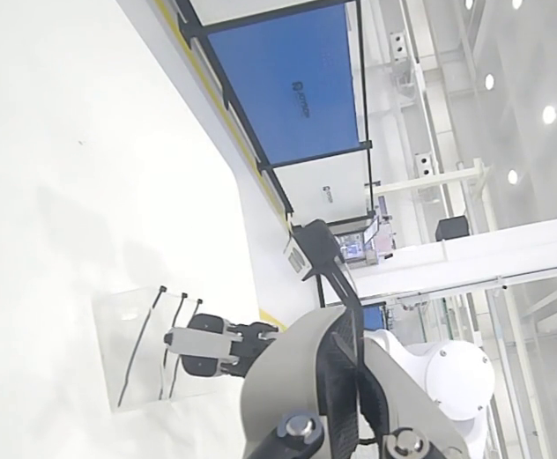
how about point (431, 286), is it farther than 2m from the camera yes
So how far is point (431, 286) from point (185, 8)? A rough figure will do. 2.4m
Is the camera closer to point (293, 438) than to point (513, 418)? yes
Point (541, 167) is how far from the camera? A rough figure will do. 3.9m
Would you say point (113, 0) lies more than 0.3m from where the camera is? yes
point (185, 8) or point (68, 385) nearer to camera point (68, 385)
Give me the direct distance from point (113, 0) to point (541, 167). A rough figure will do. 4.4m
